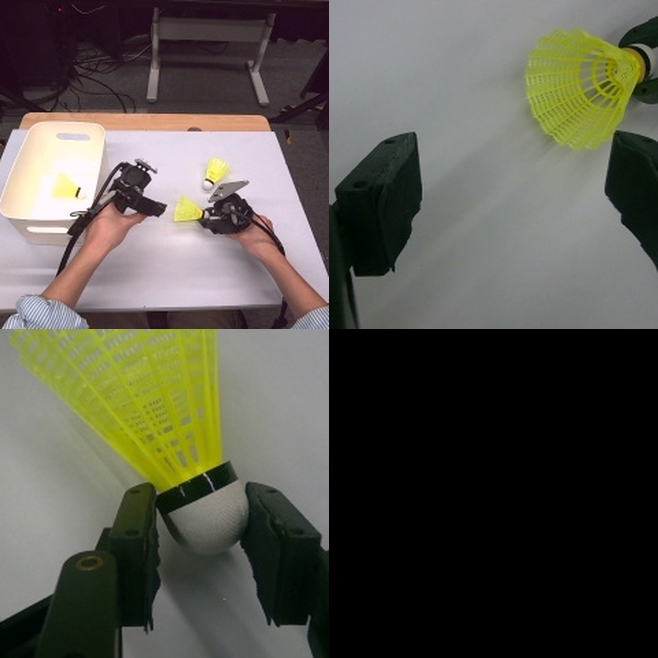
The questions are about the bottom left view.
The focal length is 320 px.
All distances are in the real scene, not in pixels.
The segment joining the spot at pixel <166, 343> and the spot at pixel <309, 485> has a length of 9 cm.
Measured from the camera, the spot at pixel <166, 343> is 7 cm away.
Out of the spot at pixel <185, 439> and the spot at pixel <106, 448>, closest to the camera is the spot at pixel <185, 439>.
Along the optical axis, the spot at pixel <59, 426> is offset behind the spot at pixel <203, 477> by 6 cm.
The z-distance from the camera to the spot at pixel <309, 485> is 13 cm.
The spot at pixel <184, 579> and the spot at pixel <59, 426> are 8 cm apart.
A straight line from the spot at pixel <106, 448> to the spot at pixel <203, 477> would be 7 cm long.
